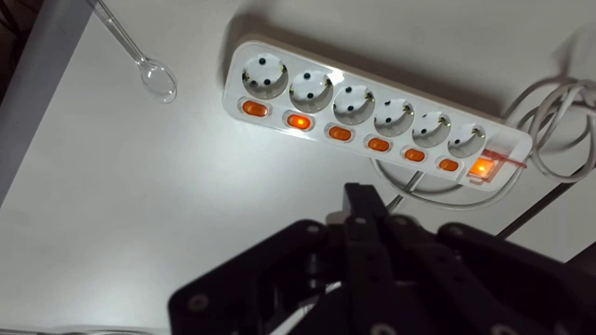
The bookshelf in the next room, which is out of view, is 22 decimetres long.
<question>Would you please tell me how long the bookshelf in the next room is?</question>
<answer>The bookshelf in the next room is 22 decimetres long.</answer>
<question>Estimate the real-world distance between the strip at (x=359, y=131) and point (x=141, y=262). I need it in cm.</question>
<answer>31.3 centimeters.</answer>
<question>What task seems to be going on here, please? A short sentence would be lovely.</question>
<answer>The robot seems to be operating the switches on a power strip.</answer>
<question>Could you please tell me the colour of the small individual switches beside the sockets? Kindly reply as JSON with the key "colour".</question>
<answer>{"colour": "orange"}</answer>
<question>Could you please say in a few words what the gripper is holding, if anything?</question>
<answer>Nothing that can be seen</answer>
<question>what's the gap in depth from point (x=233, y=75) to point (x=141, y=262)
I need it in cm.</question>
<answer>14.1 centimeters.</answer>
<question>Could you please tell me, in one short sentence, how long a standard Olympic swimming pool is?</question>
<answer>A standard Olympic swimming pool is 50 metres long.</answer>
